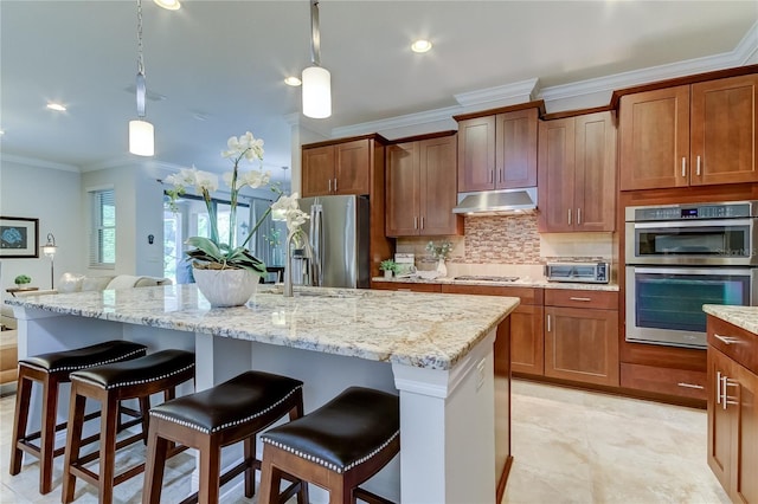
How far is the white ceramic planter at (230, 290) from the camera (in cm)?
162.0
